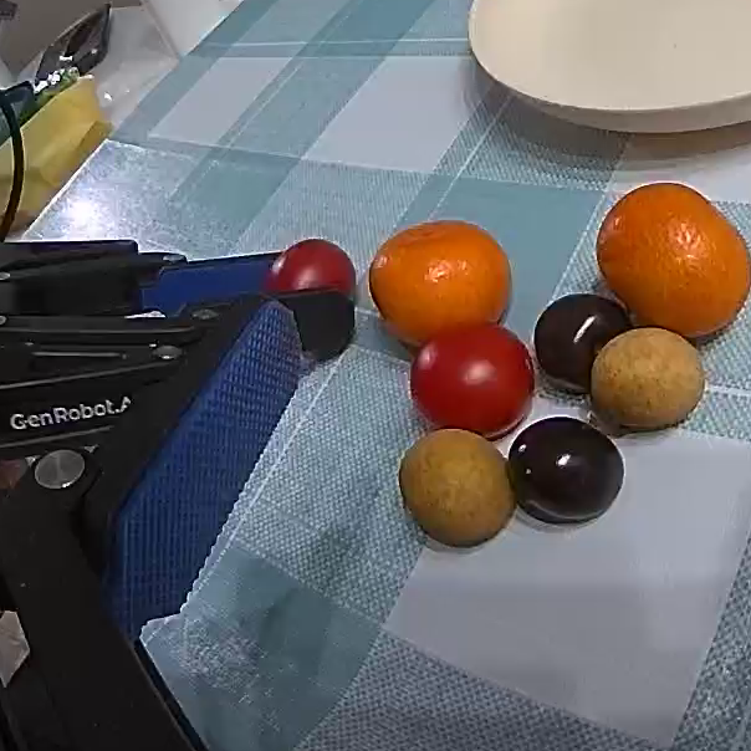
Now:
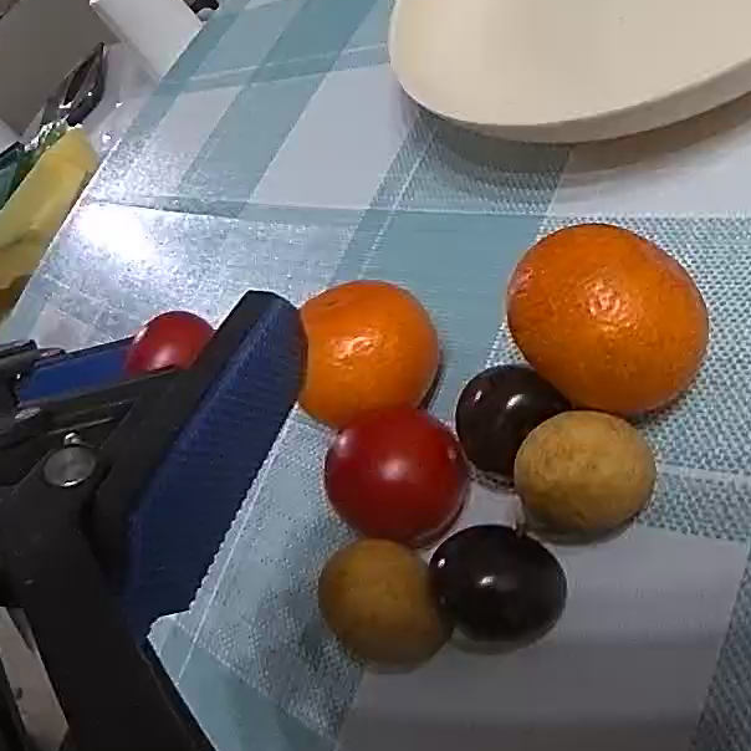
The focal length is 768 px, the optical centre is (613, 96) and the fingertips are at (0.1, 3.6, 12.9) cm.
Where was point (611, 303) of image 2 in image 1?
[694, 238]
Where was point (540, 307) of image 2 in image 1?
[634, 238]
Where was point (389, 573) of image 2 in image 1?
[474, 454]
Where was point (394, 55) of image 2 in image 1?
[474, 44]
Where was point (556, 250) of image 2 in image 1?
[647, 197]
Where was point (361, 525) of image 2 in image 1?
[443, 419]
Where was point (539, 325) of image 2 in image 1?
[628, 253]
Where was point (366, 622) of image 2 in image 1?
[452, 493]
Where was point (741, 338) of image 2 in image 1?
out of view
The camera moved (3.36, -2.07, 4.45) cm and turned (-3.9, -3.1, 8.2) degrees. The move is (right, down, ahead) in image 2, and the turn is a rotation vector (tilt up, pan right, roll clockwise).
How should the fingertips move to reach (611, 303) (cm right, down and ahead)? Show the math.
Match in image 1: (694, 238)
Lens distortion: small
Without the rotation = (694, 238) rotated by (3.9, 3.1, -8.2) degrees = (751, 170)
Parallax in x = 751 − 611 = 140 px
Pixels from centre = 751 − 613 = 138 px
Depth = (focal length × move right − pixels from centre × move ahead) ÷ parallax = (768 × 3.36 − 138 × 4.45) ÷ 140 = (2580.48 − 614.1) ÷ 140 = 1966.38 ÷ 140 = 14.0 cm
Right of the camera = (x − centre x) × depth ÷ focal length = (611 − 613) × 14.0 ÷ 768 = 0.0 cm
Down from the camera = (y − centre y) × depth ÷ focal length = (303 − 96) × 14.0 ÷ 768 = 3.8 cm
Offset = (right, down, depth) − fingertips = (0.0, 3.8, 14.0) − (0.1, 3.6, 12.9) = (-0.1, 0.2, 1.1) cm
Between the fingers? maybe
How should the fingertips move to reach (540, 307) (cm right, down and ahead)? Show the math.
Match in image 1: (634, 238)
Lens distortion: small
Without the rotation = (634, 238) rotated by (3.9, 3.1, -8.2) degrees = (691, 178)
Parallax in x = 691 − 540 = 151 px
Pixels from centre = 691 − 613 = 78 px
Depth = (focal length × move right − pixels from centre × move ahead) ÷ parallax = (768 × 3.36 − 78 × 4.45) ÷ 151 = (2580.48 − 347.1) ÷ 151 = 2233.38 ÷ 151 = 14.8 cm
Right of the camera ≈ -1.5 cm
Down from the camera ≈ 4.2 cm
Offset = (right, down, depth) − fingertips = (-1.5, 4.2, 14.8) − (0.1, 3.6, 12.9) = (-1.6, 0.6, 1.9) cm
Between the fingers? no
